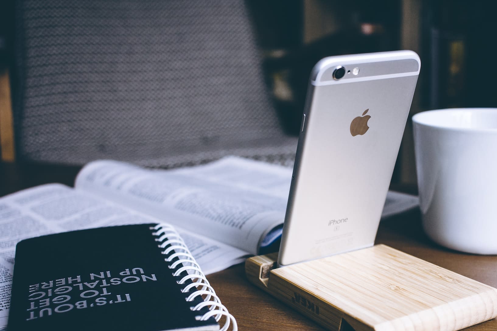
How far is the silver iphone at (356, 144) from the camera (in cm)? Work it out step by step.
Opposite edges: (369, 53), (327, 256)
Actual size across the view ≈ 16.0 cm
Size in pixels = √((369 - 327)² + (256 - 53)²) = 207 px
Focal length ≈ 490 px
Distance = focal length · actual size / size in pixels = 490 · 16.0 / 207 = 37.9 cm
